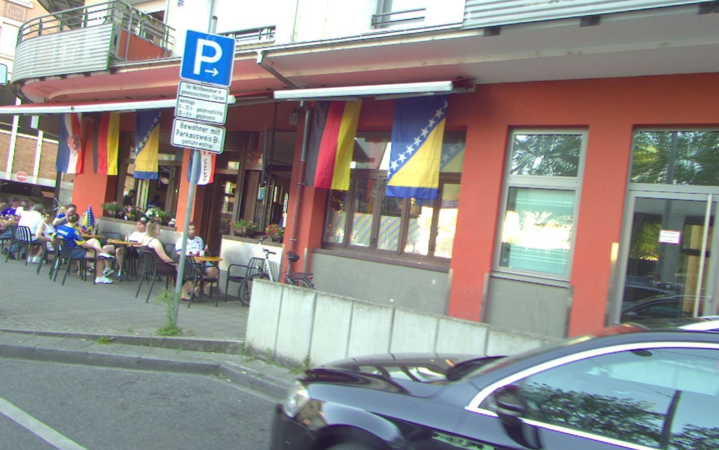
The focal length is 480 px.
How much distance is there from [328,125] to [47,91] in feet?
27.3

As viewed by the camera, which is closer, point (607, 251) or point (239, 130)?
point (607, 251)

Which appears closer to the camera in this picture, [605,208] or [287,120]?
[605,208]

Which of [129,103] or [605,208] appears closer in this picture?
[605,208]

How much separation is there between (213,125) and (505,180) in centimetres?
398

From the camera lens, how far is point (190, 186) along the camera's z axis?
34.9ft

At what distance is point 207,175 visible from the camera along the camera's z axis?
986cm

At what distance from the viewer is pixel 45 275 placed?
32.4 feet

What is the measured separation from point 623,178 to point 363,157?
29.9ft

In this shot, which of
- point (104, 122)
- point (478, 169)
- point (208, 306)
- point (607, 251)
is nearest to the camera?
point (607, 251)

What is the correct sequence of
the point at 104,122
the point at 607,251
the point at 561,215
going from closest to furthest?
the point at 607,251
the point at 561,215
the point at 104,122

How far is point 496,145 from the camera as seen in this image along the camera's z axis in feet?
22.4

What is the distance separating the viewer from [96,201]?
41.2 ft

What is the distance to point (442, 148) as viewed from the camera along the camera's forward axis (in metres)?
7.03

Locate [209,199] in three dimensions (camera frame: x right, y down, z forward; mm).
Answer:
(-3222, -514, 10757)

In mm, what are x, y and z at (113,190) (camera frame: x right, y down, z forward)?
(-6039, -790, 12524)

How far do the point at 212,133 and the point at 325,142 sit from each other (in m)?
2.36

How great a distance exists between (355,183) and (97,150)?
7.08m

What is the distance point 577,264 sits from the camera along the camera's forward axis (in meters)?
6.02

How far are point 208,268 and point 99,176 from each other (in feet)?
17.9

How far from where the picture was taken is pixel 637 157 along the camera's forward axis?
5.89 metres

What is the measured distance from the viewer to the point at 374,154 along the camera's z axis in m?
13.4

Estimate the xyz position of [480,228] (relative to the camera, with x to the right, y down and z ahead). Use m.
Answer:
(1.74, 0.05, 6.81)
